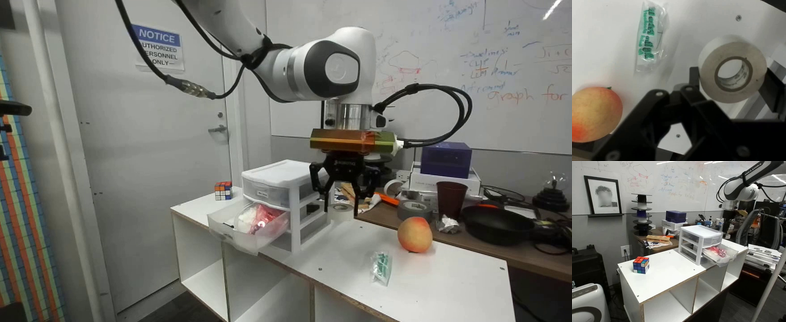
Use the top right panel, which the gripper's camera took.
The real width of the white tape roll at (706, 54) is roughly 0.057 m.
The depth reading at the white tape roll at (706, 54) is 0.155 m.
